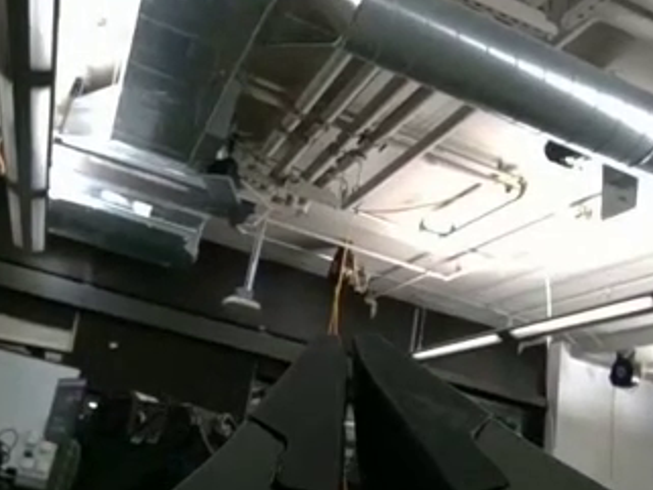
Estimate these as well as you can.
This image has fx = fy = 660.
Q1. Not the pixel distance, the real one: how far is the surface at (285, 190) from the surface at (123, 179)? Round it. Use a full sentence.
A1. The straight-line distance between the surface at (285, 190) and the surface at (123, 179) is 1.0 m.

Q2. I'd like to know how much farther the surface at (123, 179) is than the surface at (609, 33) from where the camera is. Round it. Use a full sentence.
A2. The range offset of the surface at (123, 179) beyond the surface at (609, 33) is 1.2 m.

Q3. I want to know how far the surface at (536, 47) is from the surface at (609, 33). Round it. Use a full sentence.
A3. The distance from the surface at (536, 47) to the surface at (609, 33) is 0.4 m.

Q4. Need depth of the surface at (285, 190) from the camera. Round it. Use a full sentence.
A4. Looking through the camera, the surface at (285, 190) is about 4.0 m away.

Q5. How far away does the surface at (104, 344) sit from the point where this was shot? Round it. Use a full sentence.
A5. The range from the camera to the surface at (104, 344) is 4.5 m.

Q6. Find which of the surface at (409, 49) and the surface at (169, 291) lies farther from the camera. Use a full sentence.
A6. Comparing the surface at (409, 49) with the surface at (169, 291), the object at greater depth is the surface at (169, 291).

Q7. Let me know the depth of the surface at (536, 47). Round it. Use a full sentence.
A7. The distance from the camera to the surface at (536, 47) is 2.3 m.

